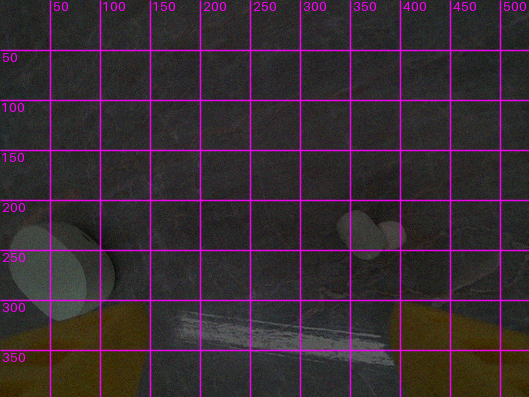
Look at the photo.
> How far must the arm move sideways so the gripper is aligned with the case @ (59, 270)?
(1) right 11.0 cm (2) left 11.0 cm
2
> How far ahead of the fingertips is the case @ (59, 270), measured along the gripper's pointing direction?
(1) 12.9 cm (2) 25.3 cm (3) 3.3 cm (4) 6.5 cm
4
